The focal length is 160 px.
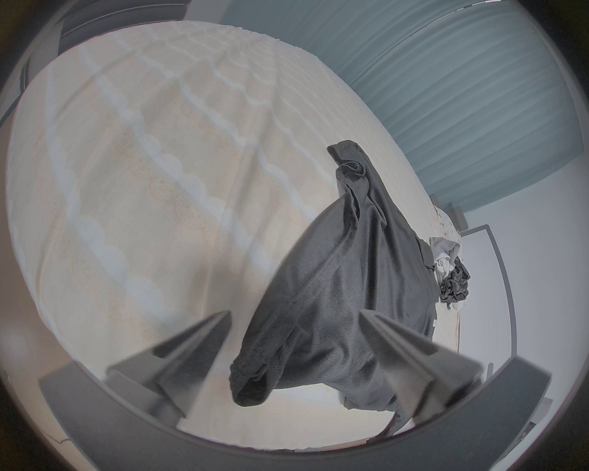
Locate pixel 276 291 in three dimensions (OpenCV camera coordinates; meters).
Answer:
(-0.013, 0.042, 0.116)

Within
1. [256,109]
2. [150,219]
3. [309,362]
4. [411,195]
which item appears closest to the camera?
[150,219]

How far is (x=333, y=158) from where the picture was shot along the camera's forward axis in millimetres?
233

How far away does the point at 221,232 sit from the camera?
0.108 m

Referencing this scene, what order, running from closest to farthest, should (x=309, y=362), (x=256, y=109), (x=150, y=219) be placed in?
(x=150, y=219) < (x=309, y=362) < (x=256, y=109)

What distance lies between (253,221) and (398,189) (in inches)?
19.60

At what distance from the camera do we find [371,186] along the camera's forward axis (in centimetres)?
26.3

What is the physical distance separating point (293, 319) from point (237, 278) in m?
0.053

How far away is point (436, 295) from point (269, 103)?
669 mm

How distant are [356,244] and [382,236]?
87 millimetres

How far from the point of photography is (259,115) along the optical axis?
16.6 cm

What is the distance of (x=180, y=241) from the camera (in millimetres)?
91

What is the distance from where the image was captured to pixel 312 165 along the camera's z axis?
0.194 metres

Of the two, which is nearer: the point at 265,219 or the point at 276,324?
the point at 276,324

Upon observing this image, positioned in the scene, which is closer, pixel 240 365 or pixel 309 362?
pixel 240 365

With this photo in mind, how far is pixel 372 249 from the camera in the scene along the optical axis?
0.705 ft

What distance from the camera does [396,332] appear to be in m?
0.064

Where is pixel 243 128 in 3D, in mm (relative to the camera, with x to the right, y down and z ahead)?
(-54, -115, 147)

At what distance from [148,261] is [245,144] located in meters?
0.132

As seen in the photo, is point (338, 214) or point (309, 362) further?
point (338, 214)

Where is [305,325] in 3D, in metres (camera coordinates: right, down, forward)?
(0.009, 0.074, 0.121)

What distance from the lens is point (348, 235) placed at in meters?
0.184
